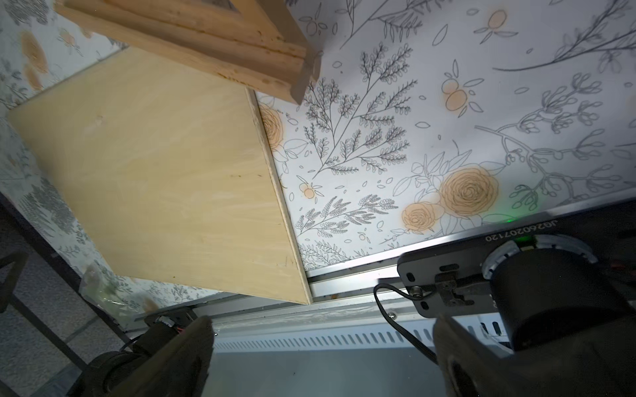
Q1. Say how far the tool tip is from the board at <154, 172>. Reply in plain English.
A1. Around 30.1 cm to the board at <154, 172>.

